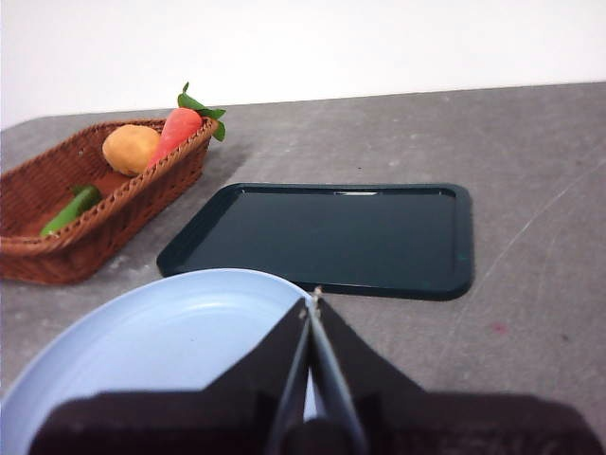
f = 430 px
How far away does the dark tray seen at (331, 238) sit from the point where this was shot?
About 378 mm
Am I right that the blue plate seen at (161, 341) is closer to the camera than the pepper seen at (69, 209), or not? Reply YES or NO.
YES
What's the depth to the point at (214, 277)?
About 326 mm
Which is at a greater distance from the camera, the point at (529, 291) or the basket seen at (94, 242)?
The basket seen at (94, 242)
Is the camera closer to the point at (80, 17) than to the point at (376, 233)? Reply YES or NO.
NO
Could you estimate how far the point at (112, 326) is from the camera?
About 309 mm
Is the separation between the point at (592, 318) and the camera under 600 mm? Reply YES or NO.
YES
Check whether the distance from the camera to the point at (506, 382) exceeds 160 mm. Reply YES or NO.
YES
